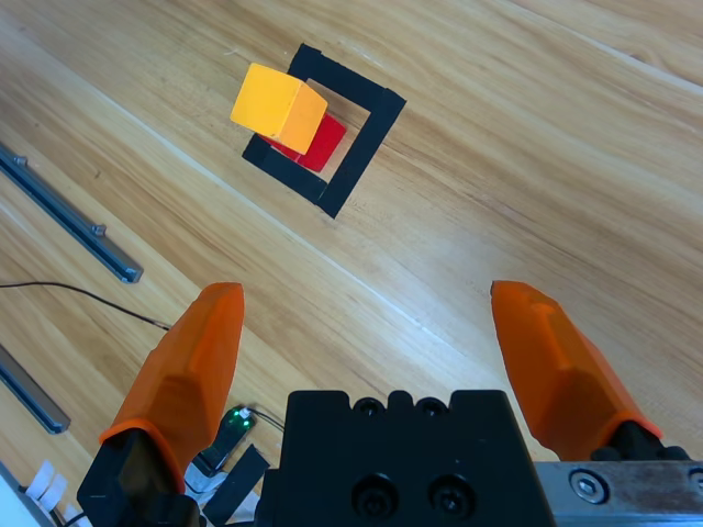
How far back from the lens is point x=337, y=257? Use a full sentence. The camera sees point x=337, y=257 at a depth of 337 millimeters.
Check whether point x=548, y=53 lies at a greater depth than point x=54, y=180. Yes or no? no
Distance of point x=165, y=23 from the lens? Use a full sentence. The depth of point x=165, y=23 is 388 millimeters.
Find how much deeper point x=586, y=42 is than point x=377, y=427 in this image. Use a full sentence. In this image, point x=586, y=42 is behind point x=377, y=427 by roughly 196 millimeters.
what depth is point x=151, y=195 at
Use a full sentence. Looking through the camera, point x=151, y=195 is about 399 millimeters away.
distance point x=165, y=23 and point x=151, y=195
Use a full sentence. Between point x=165, y=23 and point x=151, y=195, the distance is 157 millimeters.
